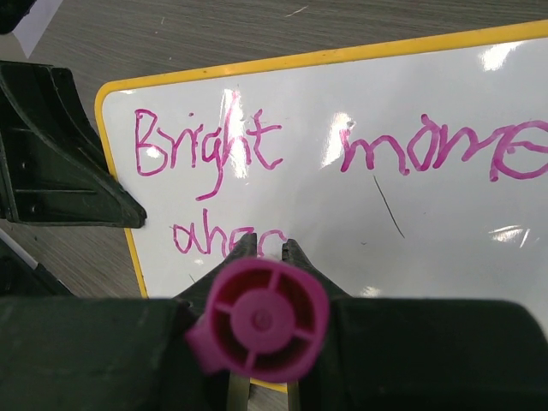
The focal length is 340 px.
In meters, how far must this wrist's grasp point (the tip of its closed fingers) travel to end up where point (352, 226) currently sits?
0.046

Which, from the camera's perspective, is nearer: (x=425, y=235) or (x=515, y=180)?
(x=515, y=180)

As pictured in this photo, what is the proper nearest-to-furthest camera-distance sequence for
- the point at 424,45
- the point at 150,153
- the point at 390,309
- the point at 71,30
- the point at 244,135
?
the point at 390,309
the point at 424,45
the point at 244,135
the point at 150,153
the point at 71,30

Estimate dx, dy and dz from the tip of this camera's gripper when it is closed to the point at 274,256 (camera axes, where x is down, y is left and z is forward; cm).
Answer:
(1.1, -0.2, 4.3)

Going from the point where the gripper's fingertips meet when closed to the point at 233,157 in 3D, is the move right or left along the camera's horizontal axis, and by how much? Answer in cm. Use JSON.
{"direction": "left", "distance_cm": 2.0}

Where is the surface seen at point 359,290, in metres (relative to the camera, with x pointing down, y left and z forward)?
(0.046, -0.045, 0.178)

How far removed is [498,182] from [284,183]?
3.75 inches

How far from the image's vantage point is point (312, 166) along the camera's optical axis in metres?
0.166

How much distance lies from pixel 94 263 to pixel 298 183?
0.285 m

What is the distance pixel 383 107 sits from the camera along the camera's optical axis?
144 millimetres

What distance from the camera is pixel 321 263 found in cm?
18.2

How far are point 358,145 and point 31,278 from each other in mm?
399

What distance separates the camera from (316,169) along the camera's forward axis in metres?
0.166

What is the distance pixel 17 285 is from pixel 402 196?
1.379 ft

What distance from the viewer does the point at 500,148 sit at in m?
0.132

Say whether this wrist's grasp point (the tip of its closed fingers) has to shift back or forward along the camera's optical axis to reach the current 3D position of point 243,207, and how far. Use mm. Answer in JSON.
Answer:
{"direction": "forward", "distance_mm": 41}

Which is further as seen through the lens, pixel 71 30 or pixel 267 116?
pixel 71 30

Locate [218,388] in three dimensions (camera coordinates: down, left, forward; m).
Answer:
(0.035, 0.011, 0.064)

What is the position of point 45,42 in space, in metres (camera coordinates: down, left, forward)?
(-0.250, 0.353, 0.510)

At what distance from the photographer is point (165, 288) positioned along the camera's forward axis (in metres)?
0.243

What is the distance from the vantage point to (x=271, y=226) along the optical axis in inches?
7.38

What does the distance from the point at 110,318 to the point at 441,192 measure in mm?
145

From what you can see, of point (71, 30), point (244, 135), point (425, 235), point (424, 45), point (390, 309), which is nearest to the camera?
point (390, 309)

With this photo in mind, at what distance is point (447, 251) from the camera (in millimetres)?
153

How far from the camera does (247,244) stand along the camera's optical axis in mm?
132

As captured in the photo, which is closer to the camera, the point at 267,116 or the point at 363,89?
the point at 363,89

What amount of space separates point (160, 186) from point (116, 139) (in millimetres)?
41
